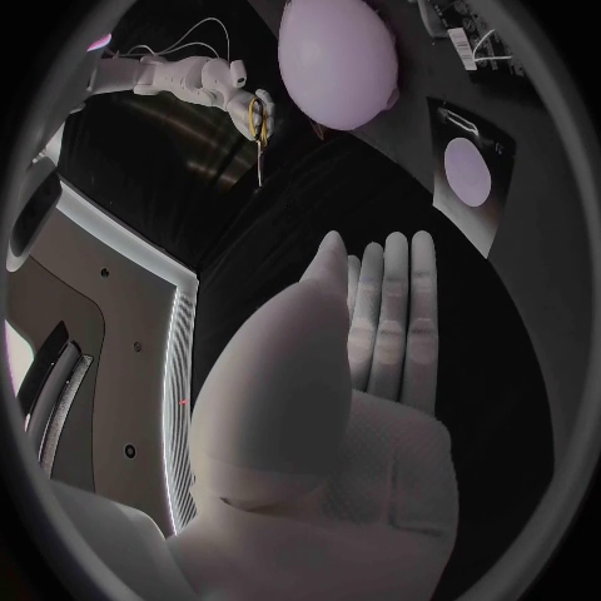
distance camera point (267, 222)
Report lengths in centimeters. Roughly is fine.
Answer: From the viewpoint of this photo, point (267, 222) is 113 centimeters away.
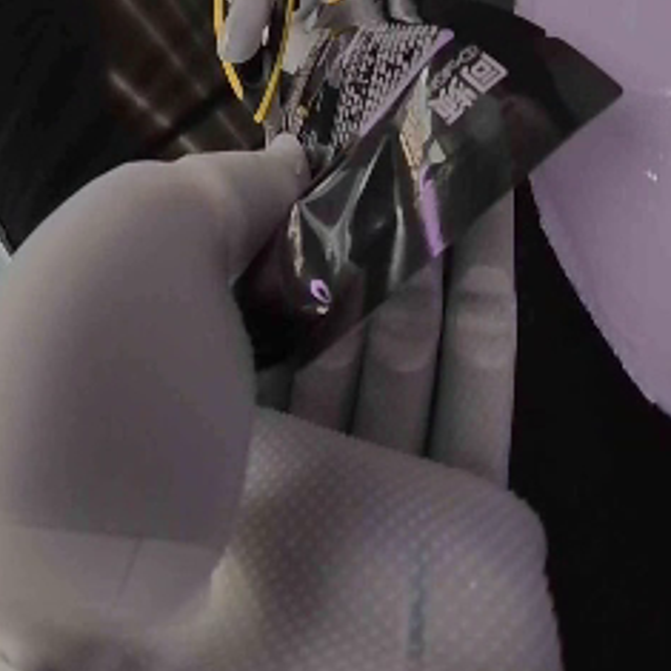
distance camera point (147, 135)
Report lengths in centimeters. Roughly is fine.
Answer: From the viewpoint of this photo, point (147, 135) is 111 centimeters away.
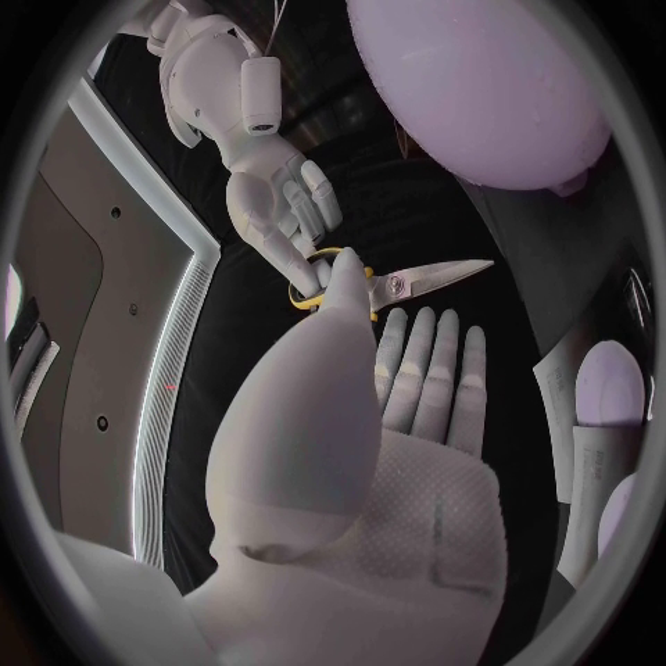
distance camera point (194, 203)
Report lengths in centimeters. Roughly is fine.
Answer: From the viewpoint of this photo, point (194, 203) is 113 centimeters away.
